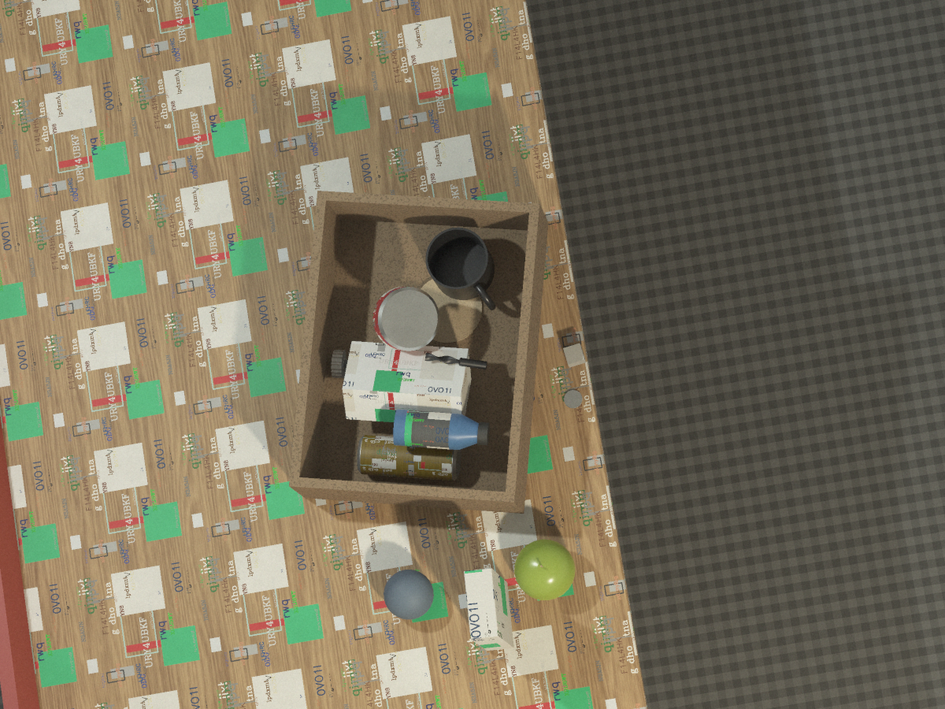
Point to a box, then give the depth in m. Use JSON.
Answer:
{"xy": [403, 381], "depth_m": 4.135}

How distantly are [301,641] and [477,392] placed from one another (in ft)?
1.35

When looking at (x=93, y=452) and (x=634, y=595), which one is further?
(x=634, y=595)

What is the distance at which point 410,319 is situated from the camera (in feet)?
13.57

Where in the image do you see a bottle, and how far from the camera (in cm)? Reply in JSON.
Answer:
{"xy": [438, 430], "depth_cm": 411.2}

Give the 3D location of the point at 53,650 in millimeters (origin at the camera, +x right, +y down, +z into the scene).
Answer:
(-568, 402, 4241)

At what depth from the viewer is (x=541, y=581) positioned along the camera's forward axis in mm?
4105

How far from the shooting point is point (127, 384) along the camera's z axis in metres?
4.29

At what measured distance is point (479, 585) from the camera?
13.121ft

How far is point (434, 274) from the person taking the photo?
4.24 meters

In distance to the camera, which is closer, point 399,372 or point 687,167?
point 399,372

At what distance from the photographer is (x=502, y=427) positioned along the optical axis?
4.22 meters

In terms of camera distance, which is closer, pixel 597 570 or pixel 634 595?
pixel 597 570

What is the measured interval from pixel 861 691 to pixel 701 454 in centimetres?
43.4

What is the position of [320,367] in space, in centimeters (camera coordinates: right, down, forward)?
(-20.5, 1.8, 422.2)

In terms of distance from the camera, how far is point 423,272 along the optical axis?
4.27 metres

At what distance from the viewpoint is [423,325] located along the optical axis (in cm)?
414.1

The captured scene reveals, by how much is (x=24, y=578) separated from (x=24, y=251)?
0.46 meters

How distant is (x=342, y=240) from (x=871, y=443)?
38.26 inches
